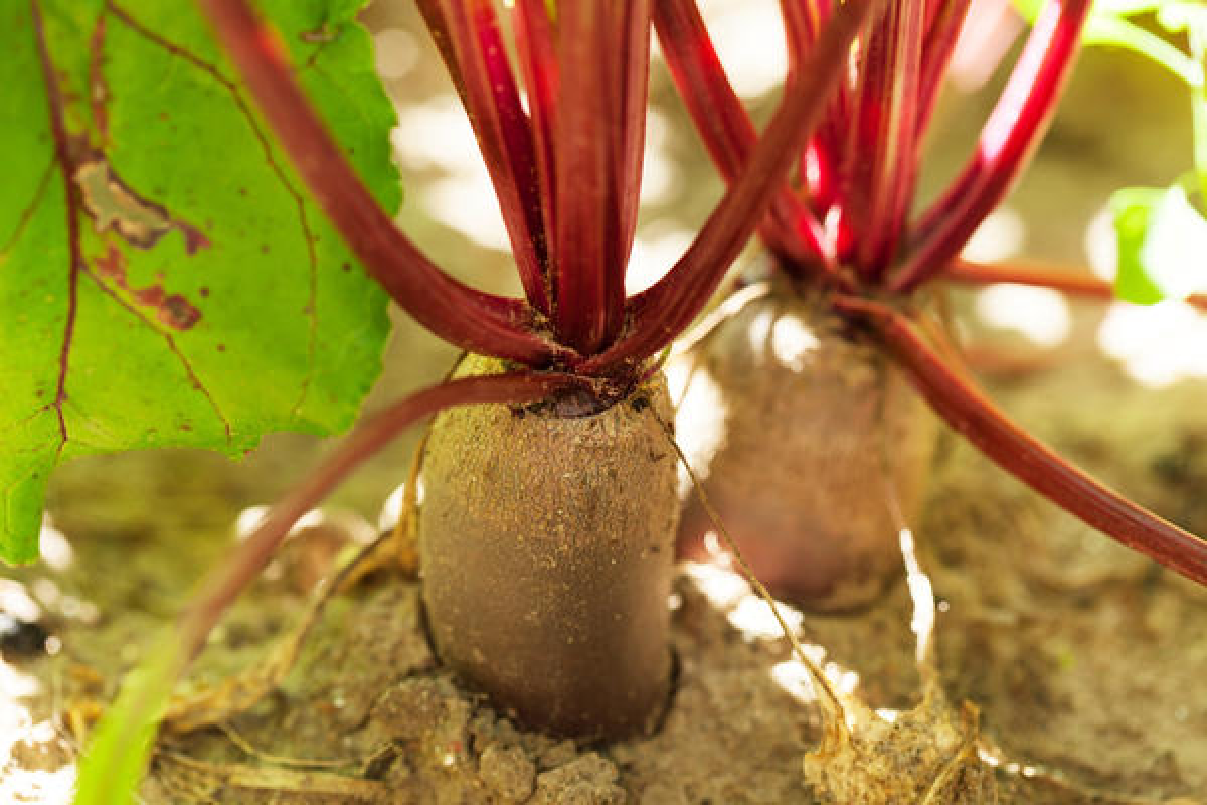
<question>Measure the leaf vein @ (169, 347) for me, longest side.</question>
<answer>I'd put the leaf vein @ (169, 347) at 45 millimeters.</answer>
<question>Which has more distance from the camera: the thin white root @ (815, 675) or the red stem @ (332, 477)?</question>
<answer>the thin white root</answer>
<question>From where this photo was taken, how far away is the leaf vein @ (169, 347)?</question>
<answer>The depth is 344 millimeters.</answer>
